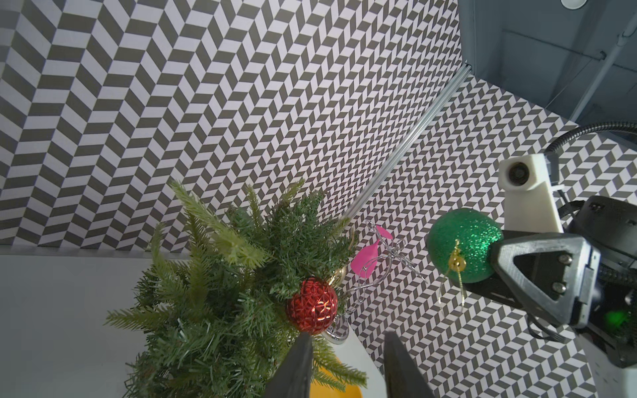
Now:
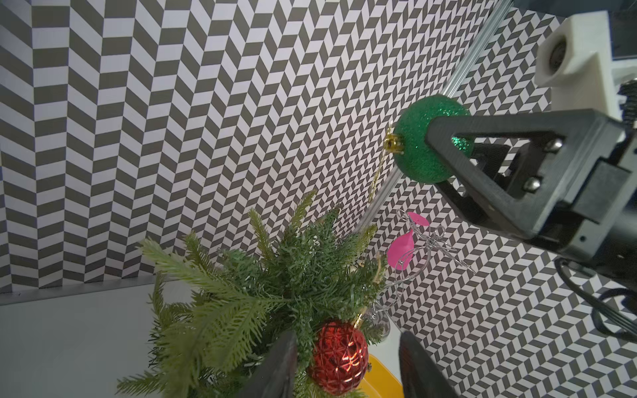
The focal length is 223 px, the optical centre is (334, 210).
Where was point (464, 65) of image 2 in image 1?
[432, 111]
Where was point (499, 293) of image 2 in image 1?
[445, 305]
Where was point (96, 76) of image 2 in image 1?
[120, 50]
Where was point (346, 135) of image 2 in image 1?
[329, 148]
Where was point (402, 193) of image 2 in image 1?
[372, 209]
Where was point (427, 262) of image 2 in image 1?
[388, 274]
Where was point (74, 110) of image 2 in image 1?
[90, 74]
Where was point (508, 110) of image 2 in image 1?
[462, 152]
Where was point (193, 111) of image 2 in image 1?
[199, 99]
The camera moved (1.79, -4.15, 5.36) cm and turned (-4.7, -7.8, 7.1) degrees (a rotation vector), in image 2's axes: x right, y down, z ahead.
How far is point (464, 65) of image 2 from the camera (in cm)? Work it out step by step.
Match in image 1: (432, 111)
Lens distortion: small, but non-square pixels can throw off triangulation
Estimated depth ~ 68.2 cm
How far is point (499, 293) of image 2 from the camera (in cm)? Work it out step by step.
Match in image 1: (445, 305)
Lens distortion: small, but non-square pixels can throw off triangulation
Estimated depth ~ 63.8 cm
